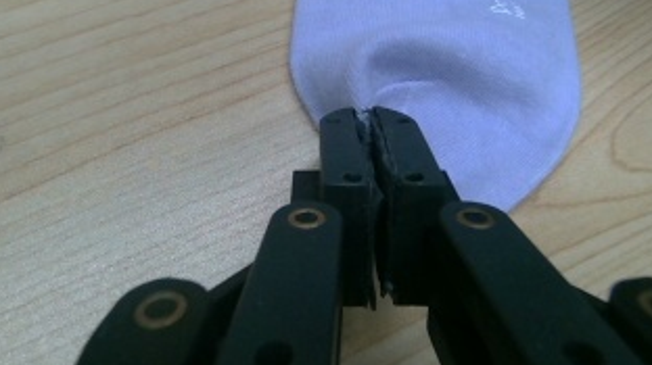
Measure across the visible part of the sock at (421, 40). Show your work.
True size ≈ 8.3 cm
Edges: (293, 40), (573, 40)
Size in pixels = 573 - 293 = 280 px
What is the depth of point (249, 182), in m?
0.112
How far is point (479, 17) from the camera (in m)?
0.130
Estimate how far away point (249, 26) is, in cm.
13.1
